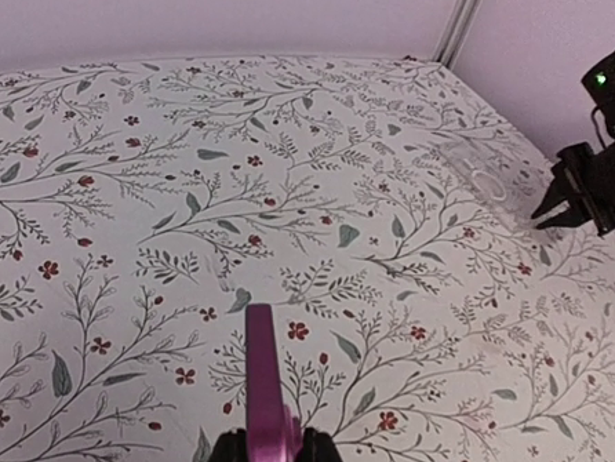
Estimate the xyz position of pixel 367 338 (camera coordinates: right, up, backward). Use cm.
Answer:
(4.8, -8.5, -36.4)

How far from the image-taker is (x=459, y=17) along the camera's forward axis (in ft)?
2.645

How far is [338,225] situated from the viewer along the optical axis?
0.446 m

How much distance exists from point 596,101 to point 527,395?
0.937 feet

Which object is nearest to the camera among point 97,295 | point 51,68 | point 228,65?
point 97,295

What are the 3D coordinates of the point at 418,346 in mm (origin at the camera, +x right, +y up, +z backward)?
(91, -94, -371)

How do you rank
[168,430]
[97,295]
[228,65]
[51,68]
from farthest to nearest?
[228,65] > [51,68] > [97,295] > [168,430]

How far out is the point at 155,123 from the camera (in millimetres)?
479

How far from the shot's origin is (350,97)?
2.074 feet

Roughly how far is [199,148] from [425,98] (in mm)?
393

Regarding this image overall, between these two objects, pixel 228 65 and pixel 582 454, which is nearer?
pixel 582 454

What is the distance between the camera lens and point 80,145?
0.425 metres

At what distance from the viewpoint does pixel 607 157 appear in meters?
0.407

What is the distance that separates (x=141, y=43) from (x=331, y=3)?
300 millimetres

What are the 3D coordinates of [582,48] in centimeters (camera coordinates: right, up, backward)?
(44.9, 28.6, -63.4)

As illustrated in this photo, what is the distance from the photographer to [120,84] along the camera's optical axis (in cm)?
51.5

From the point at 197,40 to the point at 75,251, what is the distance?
39.8cm

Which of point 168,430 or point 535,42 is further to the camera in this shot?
point 535,42

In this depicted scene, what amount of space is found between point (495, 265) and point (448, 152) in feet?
0.635

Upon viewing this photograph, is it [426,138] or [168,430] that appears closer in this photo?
[168,430]

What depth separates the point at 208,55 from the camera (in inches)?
24.41

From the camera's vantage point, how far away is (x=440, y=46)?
0.861 meters

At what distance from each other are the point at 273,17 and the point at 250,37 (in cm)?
4.7
